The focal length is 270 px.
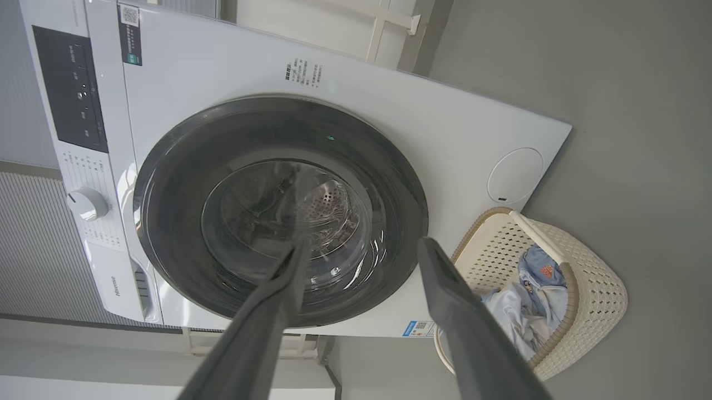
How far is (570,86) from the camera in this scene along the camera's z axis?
1.532ft

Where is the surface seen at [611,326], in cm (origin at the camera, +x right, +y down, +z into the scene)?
(32.3, 16.3, 33.2)

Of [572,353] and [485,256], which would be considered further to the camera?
[485,256]

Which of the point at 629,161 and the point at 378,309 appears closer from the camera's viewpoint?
the point at 629,161

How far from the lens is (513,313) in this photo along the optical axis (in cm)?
42.4

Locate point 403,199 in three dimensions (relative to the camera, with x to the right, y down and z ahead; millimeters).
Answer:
(74, 1, 431)

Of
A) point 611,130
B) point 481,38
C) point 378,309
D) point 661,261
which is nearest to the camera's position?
point 661,261

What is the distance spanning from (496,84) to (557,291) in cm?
50.4

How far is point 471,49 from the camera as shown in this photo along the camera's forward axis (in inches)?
31.11

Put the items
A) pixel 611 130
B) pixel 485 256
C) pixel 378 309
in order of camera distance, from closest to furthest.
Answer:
pixel 611 130
pixel 485 256
pixel 378 309

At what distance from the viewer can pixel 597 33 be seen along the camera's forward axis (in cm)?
43.0

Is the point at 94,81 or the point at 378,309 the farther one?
the point at 378,309

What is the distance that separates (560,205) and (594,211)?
0.189 feet

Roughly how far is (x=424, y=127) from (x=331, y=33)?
88.7 cm

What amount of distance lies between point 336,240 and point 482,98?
1.166 ft

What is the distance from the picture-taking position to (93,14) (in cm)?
29.8

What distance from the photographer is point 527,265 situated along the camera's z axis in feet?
1.376

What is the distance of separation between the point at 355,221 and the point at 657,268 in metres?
0.420

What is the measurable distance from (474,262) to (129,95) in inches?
24.03

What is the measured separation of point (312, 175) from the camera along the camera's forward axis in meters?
0.479

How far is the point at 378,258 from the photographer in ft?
1.639

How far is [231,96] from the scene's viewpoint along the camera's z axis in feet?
1.219

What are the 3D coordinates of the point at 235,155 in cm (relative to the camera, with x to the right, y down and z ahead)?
(-16.7, -5.9, 37.8)
